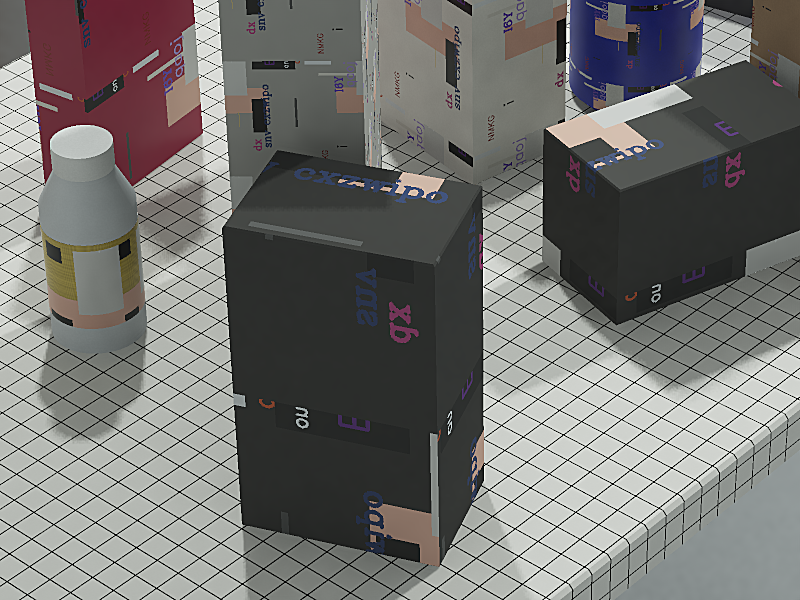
Query: Estimate the distance between the camera and the box near [673, 191]. Write numbers in words.
Result: one hundred forty centimetres
Query: Estimate the distance between the camera and the bottle near [91, 245]. Write numbers in words.
Result: one hundred thirty-eight centimetres
Query: Estimate the distance between the camera and the spot at [736, 167]. Write numbers in words.
Result: one hundred forty-two centimetres
Query: Estimate the distance between the camera and the spot at [437, 438]. Write numbers in words.
Result: one hundred twenty-four centimetres
